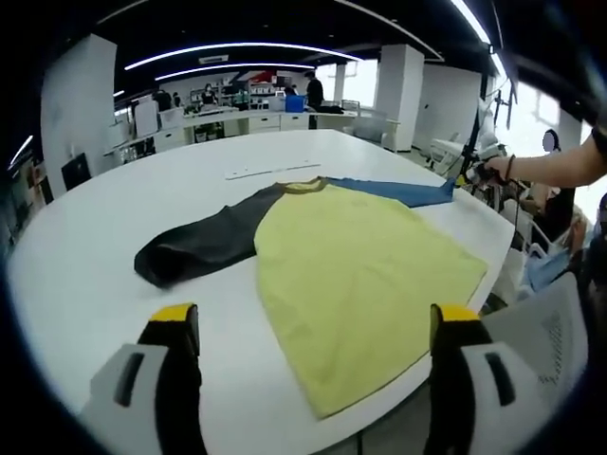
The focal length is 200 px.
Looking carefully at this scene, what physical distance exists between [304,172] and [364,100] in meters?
5.315

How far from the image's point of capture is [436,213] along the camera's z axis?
41.8 centimetres

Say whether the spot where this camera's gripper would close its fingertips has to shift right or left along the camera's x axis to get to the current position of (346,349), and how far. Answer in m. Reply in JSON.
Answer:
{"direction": "right", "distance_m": 0.039}

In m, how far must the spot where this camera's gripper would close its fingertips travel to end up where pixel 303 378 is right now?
0.105

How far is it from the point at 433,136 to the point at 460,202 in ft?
15.162

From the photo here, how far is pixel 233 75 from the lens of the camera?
4.569m

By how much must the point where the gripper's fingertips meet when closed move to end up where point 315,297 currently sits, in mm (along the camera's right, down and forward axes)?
(6, 39, 111)

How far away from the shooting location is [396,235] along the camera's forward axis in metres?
0.341

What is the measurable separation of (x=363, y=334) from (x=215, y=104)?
6.095m

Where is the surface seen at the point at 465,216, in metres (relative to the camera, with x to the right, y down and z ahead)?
(0.406, -0.021, 0.420)

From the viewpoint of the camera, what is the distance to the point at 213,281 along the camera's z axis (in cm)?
24.4

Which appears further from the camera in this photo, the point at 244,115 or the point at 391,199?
the point at 244,115

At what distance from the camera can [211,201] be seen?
40.9 centimetres

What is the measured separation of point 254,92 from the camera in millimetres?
4624

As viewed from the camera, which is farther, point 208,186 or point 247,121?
point 247,121

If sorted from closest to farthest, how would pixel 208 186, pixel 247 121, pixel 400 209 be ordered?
pixel 400 209 → pixel 208 186 → pixel 247 121

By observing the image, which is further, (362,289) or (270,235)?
(270,235)

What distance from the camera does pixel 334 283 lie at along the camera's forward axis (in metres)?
0.253

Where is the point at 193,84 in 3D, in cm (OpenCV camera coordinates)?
(-361.7, -425.0, 416.2)

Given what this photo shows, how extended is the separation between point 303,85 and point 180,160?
257.44 inches

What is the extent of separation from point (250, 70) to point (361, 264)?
6877 mm

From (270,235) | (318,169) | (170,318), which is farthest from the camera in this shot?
(318,169)

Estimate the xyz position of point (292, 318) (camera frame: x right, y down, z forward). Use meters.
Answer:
(-0.023, 0.108, 0.211)

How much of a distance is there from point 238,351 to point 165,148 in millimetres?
2371

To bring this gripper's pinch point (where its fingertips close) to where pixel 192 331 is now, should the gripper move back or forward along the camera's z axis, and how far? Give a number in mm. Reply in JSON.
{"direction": "back", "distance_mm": 57}

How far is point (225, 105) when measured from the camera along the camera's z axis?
4.472 metres

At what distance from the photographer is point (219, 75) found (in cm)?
437.3
